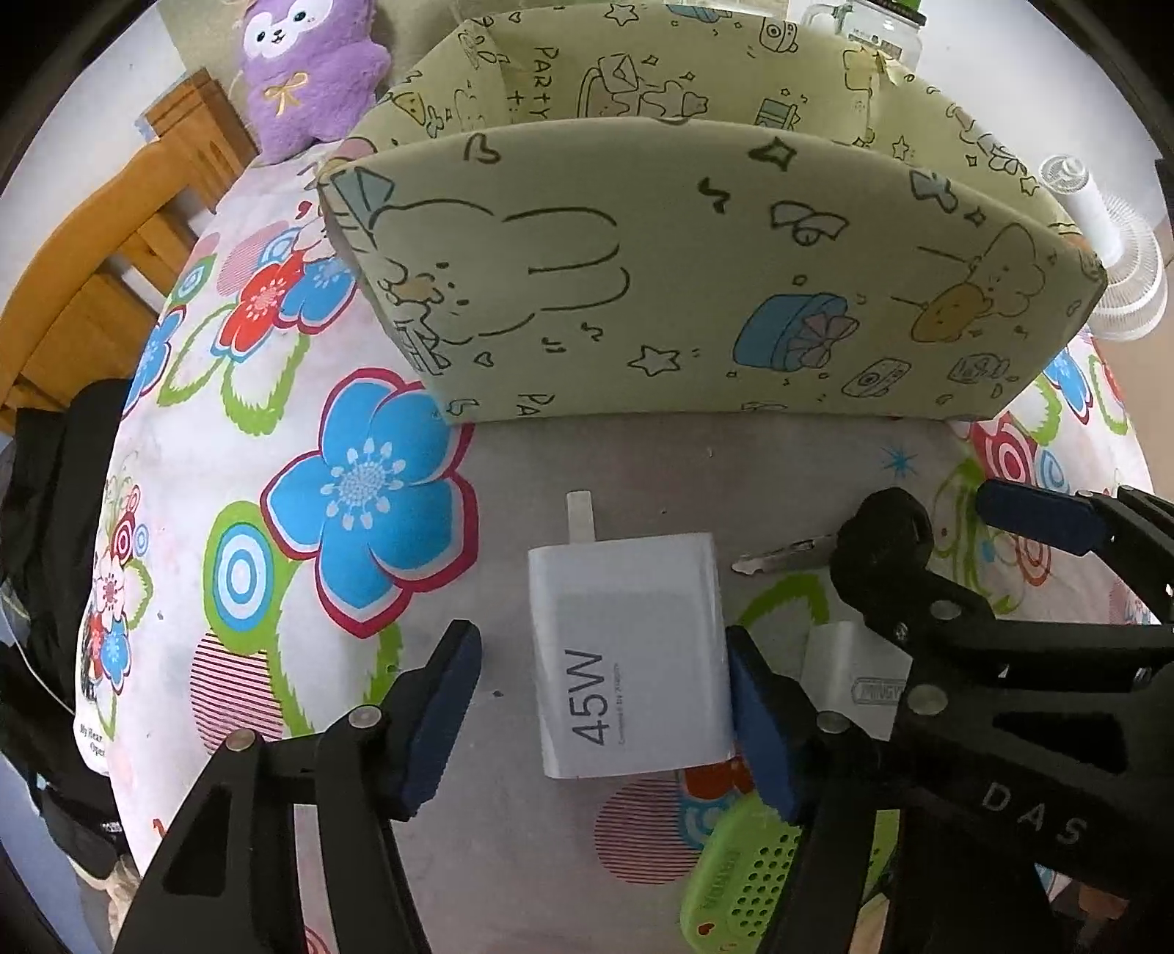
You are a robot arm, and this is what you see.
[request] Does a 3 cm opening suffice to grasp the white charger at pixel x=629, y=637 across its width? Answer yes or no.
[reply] no
